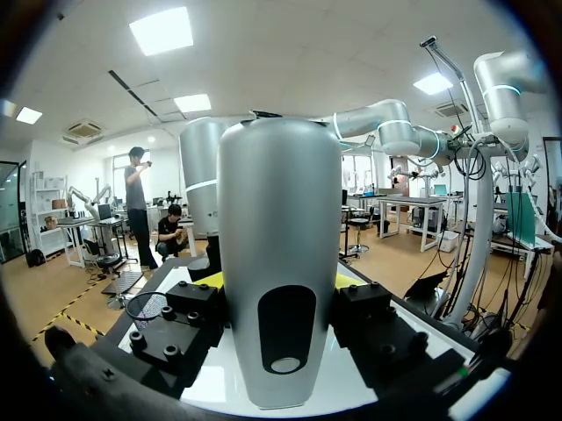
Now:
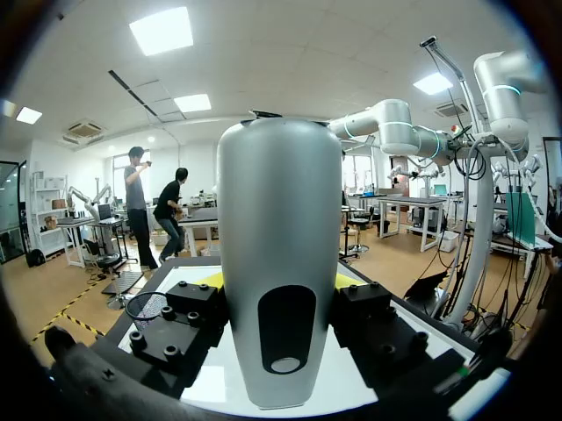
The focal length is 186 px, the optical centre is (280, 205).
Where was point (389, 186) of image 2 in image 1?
[389, 186]
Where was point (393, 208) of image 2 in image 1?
[393, 208]
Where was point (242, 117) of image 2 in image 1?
[242, 117]
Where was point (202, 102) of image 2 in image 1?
[202, 102]
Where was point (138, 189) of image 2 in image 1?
[138, 189]
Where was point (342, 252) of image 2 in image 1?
[342, 252]
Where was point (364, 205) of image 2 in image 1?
[364, 205]
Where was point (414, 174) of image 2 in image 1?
[414, 174]
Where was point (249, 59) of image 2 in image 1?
[249, 59]
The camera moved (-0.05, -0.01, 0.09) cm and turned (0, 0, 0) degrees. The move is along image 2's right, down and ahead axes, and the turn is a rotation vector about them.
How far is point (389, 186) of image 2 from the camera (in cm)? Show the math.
In image 1: (389, 186)
Lens distortion: too large to triangulate
Depth ≈ 530.1 cm
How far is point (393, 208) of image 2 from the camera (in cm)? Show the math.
In image 1: (393, 208)
Lens distortion: too large to triangulate
Depth ≈ 525.2 cm
